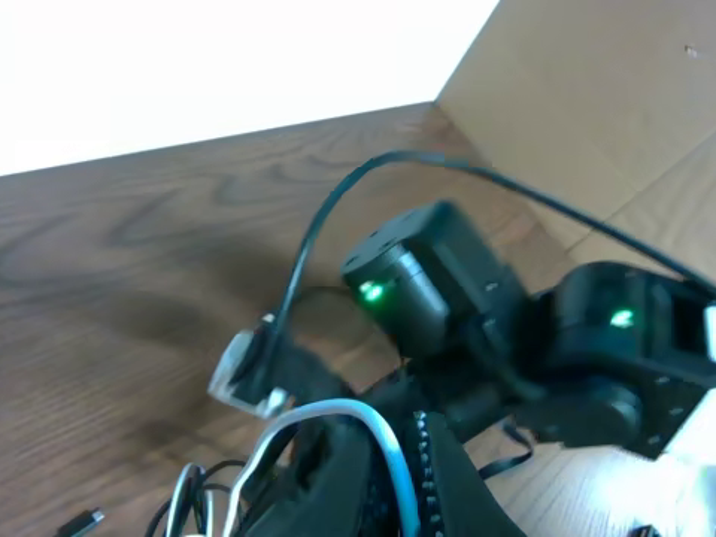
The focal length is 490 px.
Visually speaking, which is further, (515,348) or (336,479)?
(515,348)

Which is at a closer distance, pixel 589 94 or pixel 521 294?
pixel 521 294

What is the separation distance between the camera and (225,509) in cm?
40.5

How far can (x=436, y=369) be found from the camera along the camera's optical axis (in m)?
0.252

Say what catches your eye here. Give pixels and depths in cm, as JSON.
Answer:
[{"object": "white backdrop", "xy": [142, 60], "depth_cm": 49.8}, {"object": "tan board", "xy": [695, 121], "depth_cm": 68.7}]

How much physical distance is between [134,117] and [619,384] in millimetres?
544

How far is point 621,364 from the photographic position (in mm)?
186

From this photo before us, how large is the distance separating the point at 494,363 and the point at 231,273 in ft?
1.270

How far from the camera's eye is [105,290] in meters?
0.480

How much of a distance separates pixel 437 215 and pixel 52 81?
414mm

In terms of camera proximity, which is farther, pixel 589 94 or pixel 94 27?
pixel 589 94

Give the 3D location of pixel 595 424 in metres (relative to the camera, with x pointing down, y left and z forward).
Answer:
(0.065, -0.099, 0.194)

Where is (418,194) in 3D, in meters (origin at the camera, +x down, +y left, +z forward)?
(-0.120, -0.100, 0.787)

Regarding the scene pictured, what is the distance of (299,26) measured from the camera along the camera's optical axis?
1.945 ft

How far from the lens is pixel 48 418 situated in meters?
0.402

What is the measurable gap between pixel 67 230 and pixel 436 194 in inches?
20.73

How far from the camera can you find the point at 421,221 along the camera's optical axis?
0.229 metres

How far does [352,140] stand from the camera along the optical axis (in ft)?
2.598
